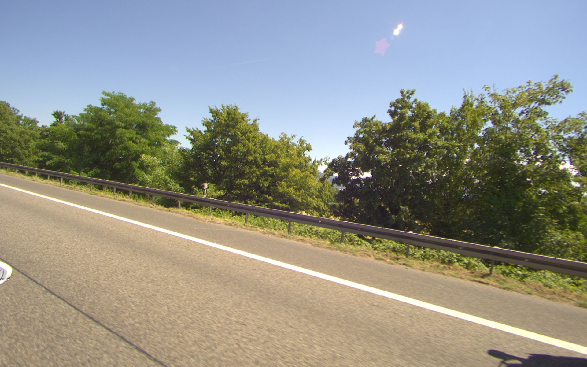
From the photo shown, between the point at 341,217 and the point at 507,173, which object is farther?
the point at 341,217

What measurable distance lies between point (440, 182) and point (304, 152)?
10.7 m

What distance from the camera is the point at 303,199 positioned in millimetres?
18141

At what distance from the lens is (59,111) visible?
107 ft

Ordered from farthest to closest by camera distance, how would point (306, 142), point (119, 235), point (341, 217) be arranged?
1. point (306, 142)
2. point (341, 217)
3. point (119, 235)

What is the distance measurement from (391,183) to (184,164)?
476 inches

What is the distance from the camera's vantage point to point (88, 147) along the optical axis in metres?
28.0

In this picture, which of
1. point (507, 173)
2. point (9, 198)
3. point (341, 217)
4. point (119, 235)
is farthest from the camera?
point (341, 217)

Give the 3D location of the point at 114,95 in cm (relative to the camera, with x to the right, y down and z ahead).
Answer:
(-1644, -841, 2753)

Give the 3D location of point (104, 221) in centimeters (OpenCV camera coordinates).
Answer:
(-545, 83, 863)

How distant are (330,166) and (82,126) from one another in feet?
84.8

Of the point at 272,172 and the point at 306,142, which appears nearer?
the point at 272,172

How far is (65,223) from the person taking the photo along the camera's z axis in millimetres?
7714

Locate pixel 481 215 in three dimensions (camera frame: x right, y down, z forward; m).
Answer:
(7.74, 0.93, 12.53)

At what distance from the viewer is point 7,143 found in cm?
3442

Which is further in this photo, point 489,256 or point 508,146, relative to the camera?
point 508,146

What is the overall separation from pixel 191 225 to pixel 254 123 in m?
11.5

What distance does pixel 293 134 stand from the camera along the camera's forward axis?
22.0m

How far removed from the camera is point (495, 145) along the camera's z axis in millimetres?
12277

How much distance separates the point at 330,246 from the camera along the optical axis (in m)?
8.84

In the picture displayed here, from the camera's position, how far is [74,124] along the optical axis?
91.8ft

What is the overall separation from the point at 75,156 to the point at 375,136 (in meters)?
28.4

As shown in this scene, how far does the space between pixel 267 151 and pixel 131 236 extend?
12.9m
